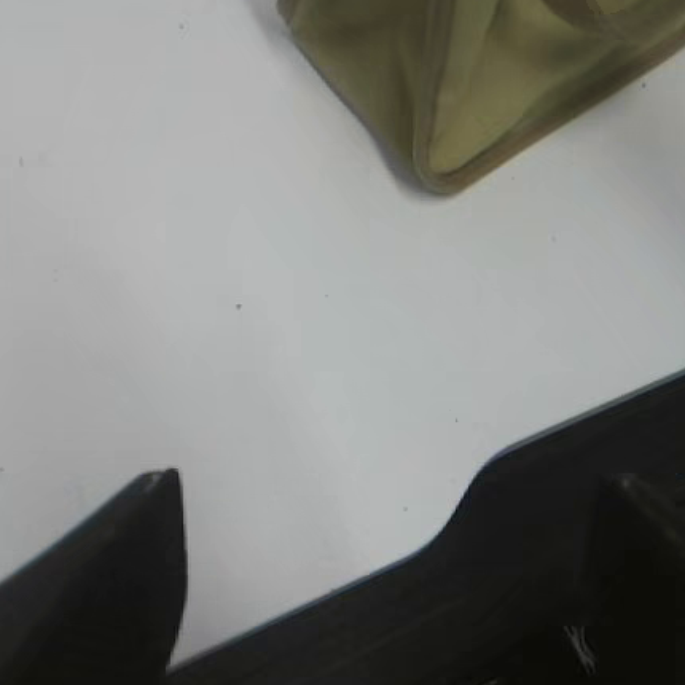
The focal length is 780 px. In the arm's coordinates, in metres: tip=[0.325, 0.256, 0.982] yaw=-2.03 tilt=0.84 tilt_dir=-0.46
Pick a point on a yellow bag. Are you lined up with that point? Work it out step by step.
Yellow bag: pixel (462, 59)
Spot straight below the gripper: (377, 646)
Offset right in the picture ≈ 0.037 m
Offset up in the picture ≈ 0.240 m
Picture right, in the arm's axes = (cos(yaw), sin(yaw)) = (cos(-2.03), sin(-2.03)) = (-0.443, -0.896)
Picture up, in the arm's axes = (-sin(yaw), cos(yaw)) = (0.896, -0.443)
Move = offset right * picture right + offset up * picture up = 0.037 * (-0.443, -0.896) + 0.240 * (0.896, -0.443) = (0.199, -0.139) m
Goal = tip + move = (0.325, 0.256) + (0.199, -0.139) = (0.524, 0.117) m
Distance to move = sqrt(0.199^2 + (-0.139)^2) = 0.243 m
Lined up (within 0.02 m)? 0.243 >= 0.02, so no
